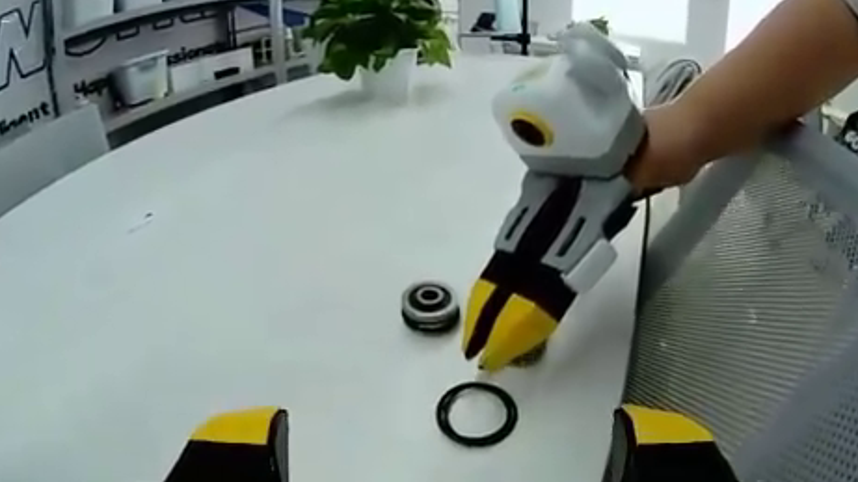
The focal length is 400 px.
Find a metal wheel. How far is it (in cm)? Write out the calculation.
Position in the image: (432, 307)
Opposite edges: (429, 281), (429, 332)
Size in pixels = 332 - 281 = 51 px
Actual size ≈ 3.8 cm
Depth = focal length · actual size / size in pixels = 400 · 3.8 / 51 = 29.8 cm
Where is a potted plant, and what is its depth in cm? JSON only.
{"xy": [373, 23], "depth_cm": 77.1}
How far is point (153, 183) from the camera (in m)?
0.514
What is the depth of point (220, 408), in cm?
20.6
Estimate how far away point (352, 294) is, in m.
0.313
